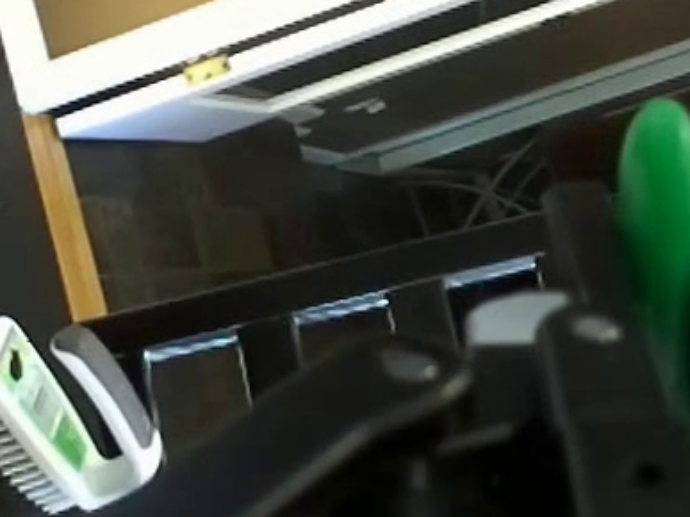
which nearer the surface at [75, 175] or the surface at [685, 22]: the surface at [75, 175]
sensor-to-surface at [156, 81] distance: 2.68 m
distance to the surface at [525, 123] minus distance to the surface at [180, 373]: 4.25 m
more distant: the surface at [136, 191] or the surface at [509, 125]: the surface at [509, 125]
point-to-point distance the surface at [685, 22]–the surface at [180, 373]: 3.57 m
